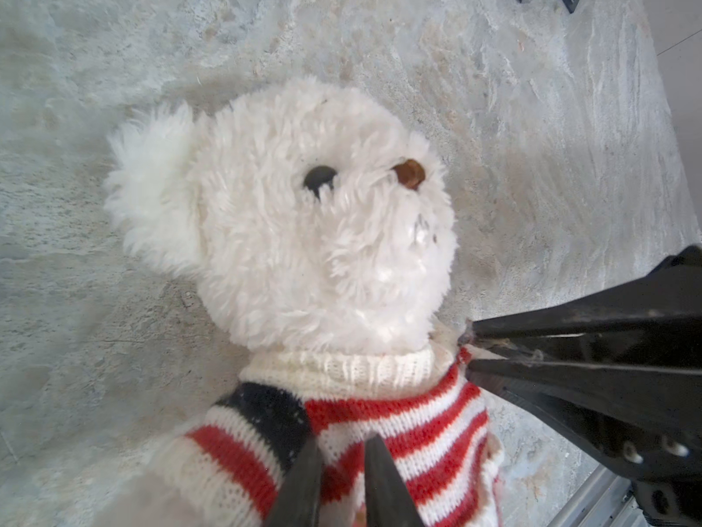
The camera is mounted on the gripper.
From this vantage point, how far off is point x=637, y=326 in centimeters?
11.1 centimeters
From this vantage point, how far off is point x=415, y=386 in centimeters?
10.9 centimeters
From this vantage point, how far off is point x=453, y=380 in centimeters?
12.2 centimeters
From this vantage point, how far off is point x=160, y=476 in centimeters?
7.6 centimeters
